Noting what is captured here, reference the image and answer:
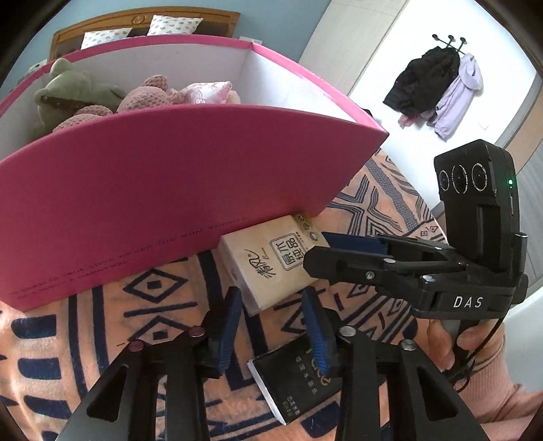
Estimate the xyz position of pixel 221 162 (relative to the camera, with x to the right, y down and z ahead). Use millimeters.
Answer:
(-20, -30, 77)

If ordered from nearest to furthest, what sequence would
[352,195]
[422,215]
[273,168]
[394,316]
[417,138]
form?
1. [273,168]
2. [394,316]
3. [352,195]
4. [422,215]
5. [417,138]

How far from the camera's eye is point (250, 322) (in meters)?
0.13

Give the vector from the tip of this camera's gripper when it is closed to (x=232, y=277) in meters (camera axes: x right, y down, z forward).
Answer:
(-0.026, -0.009, 0.005)

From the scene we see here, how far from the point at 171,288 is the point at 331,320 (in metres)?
0.10

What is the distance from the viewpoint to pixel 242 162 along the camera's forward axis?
83mm

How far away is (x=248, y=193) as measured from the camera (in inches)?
4.24

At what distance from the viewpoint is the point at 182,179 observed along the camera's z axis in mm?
73

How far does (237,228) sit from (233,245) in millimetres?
14

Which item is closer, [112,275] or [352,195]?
[112,275]

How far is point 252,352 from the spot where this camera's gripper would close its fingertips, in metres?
0.04

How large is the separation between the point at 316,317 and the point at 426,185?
1.51 metres

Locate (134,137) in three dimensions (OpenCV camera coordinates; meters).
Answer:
(-0.041, -0.030, 0.046)

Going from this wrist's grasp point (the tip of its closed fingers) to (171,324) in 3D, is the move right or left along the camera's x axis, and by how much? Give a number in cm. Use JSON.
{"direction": "left", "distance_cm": 6.1}

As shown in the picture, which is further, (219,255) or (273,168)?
(219,255)

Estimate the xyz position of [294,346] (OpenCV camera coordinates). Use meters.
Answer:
(0.013, 0.064, 0.112)

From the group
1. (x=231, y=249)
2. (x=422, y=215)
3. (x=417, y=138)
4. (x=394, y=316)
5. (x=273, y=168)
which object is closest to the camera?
(x=273, y=168)

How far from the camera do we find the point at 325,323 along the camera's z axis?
0.273ft

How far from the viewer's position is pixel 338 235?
0.16 meters

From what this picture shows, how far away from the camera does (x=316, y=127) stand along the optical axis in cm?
8.4

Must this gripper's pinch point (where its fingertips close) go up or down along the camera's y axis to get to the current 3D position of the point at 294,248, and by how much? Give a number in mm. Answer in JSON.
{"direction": "up", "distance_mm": 28}

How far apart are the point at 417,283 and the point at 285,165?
0.289ft

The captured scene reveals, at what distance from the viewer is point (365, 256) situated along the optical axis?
0.11m

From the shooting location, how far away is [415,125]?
1.04m

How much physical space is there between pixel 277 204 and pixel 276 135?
0.06m

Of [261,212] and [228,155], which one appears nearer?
[228,155]

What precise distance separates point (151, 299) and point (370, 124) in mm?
197
